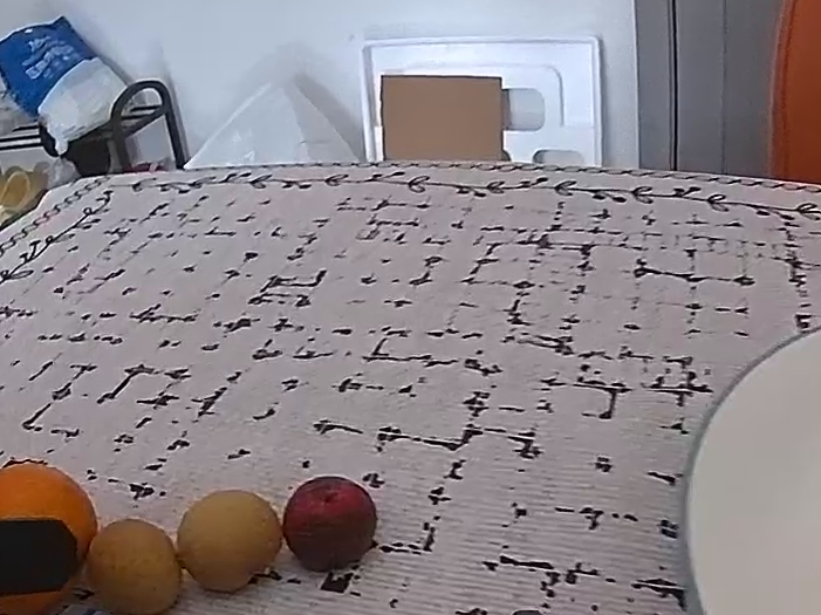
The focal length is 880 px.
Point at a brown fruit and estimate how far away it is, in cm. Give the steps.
Location: (227, 535)
Endpoints: (188, 569), (269, 506)
Size in the image = √((269 − 188)² + (569 − 506)²) = 103 px
Actual size ≈ 2.7 cm
Distance = focal length × actual size / size in the image = 880 × 2.7 / 103 = 23.1 cm
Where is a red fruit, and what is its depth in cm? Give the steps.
Location: (332, 519)
Endpoints: (282, 524), (376, 524)
Size in the image = 376 − 282 = 94 px
Actual size ≈ 2.5 cm
Distance = focal length × actual size / size in the image = 880 × 2.5 / 94 = 23.4 cm
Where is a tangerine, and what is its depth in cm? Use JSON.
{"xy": [26, 487], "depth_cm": 22.9}
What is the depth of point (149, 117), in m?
1.819
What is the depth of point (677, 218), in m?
0.374
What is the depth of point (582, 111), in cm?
152.4
